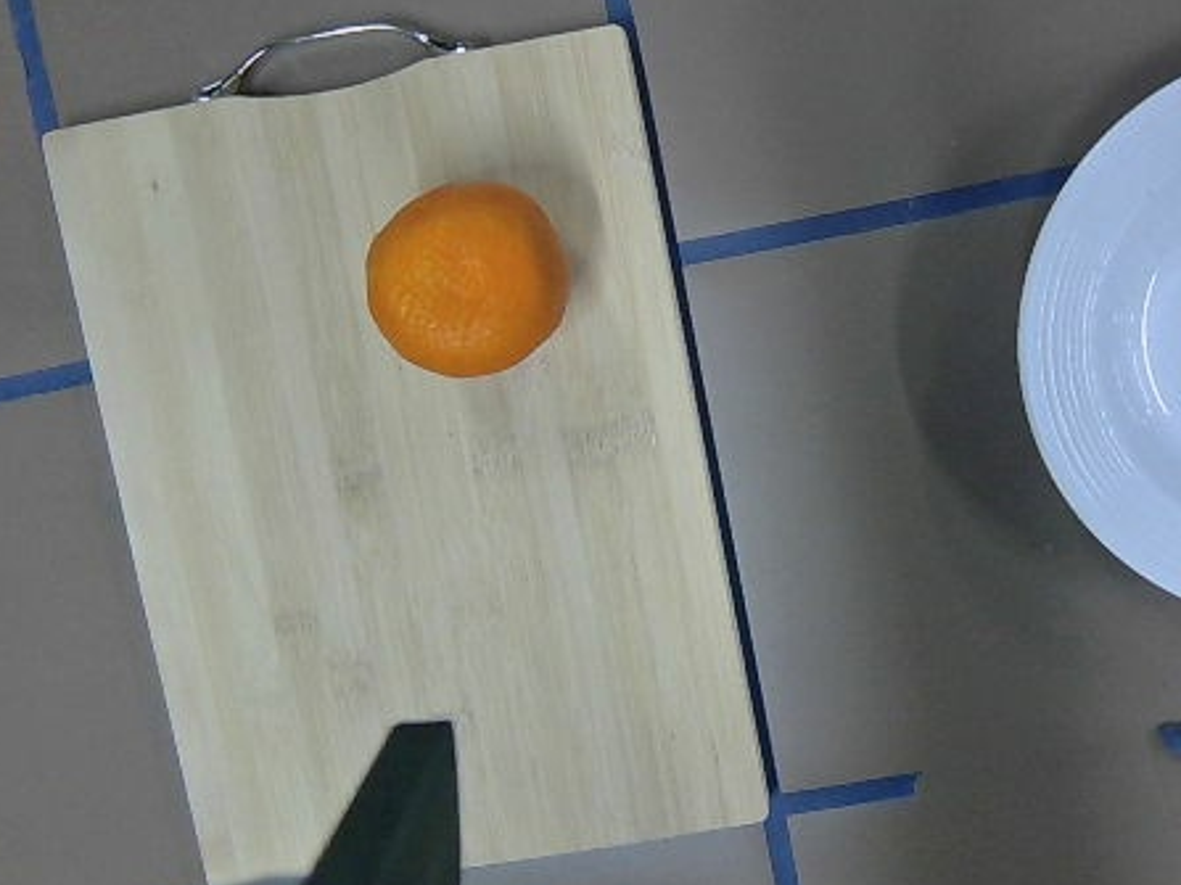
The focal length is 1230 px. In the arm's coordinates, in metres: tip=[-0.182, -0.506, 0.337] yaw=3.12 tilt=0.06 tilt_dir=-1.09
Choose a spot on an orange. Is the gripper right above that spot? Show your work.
Orange: at (468, 281)
Where the gripper would land: (789, 402)
Gap right in the image: about -0.110 m
Gap up in the image: about 0.055 m
Image right, in the arm's axes = (cos(yaw), sin(yaw)) = (cos(3.12), sin(3.12)) = (-1.000, 0.022)
Image up, in the arm's axes = (-sin(yaw), cos(yaw)) = (-0.022, -1.000)
Move = gap right * image right + gap up * image up = -0.110 * (-1.000, 0.022) + 0.055 * (-0.022, -1.000) = (0.109, -0.057) m
Goal = tip + move = (-0.182, -0.506) + (0.109, -0.057) = (-0.073, -0.563) m
Distance to move = sqrt(0.109^2 + (-0.057)^2) = 0.123 m
Lined up (within 0.02 m)? 0.123 >= 0.02, so no
